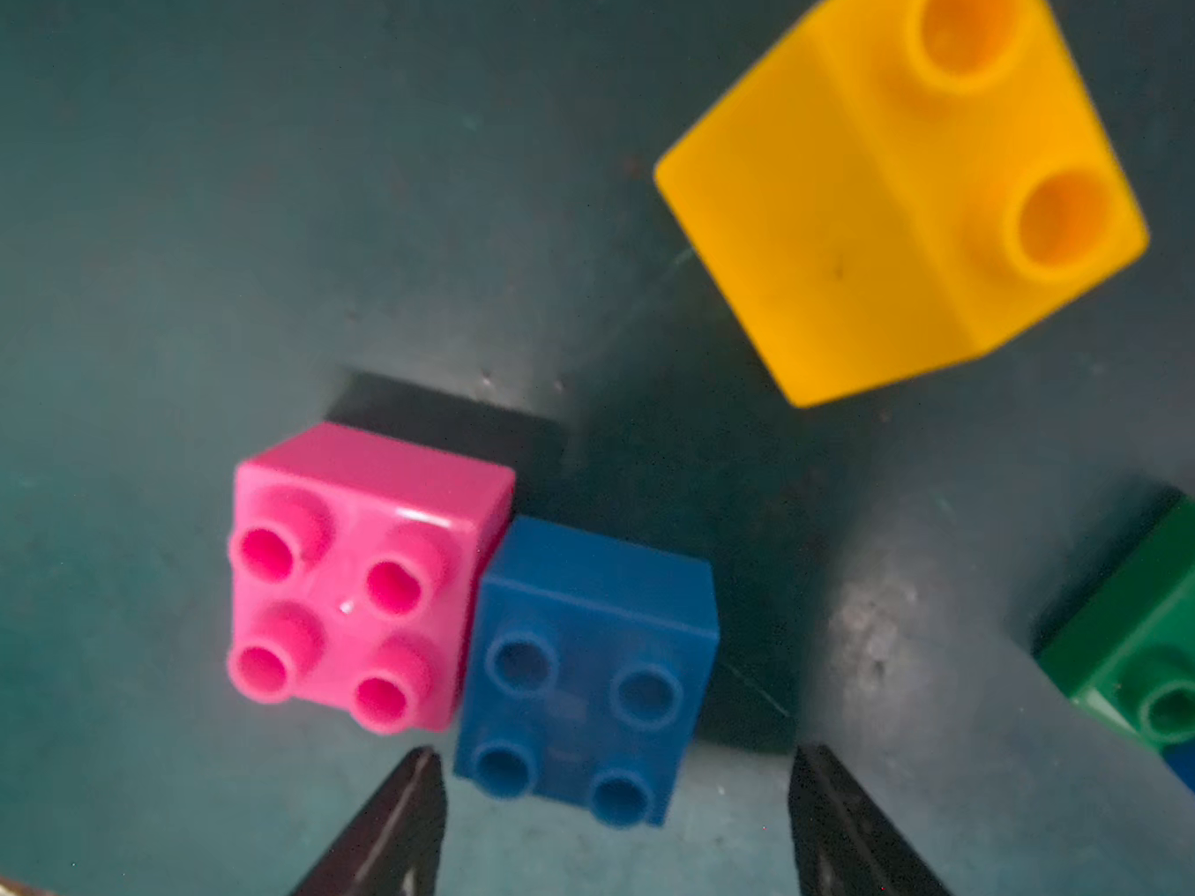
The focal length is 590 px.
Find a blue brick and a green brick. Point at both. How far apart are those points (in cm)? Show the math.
Blue brick: pixel (586, 671), depth ≈ 7.7 cm
Green brick: pixel (1190, 652), depth ≈ 8.2 cm
Gap in the image plane ≈ 8.4 cm
Depth gap = 8.2 - 7.7 = 0.5 cm
Total distance = √(gap in the image plane² + depth gap²) = √(8.4² + 0.5²) = 8.4 cm
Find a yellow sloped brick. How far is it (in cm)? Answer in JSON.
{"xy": [898, 176], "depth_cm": 5.3}
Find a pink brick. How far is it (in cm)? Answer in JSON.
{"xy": [366, 579], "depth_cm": 7.5}
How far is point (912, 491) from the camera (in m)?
0.090
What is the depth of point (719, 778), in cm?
10.8
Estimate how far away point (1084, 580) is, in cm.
9.2
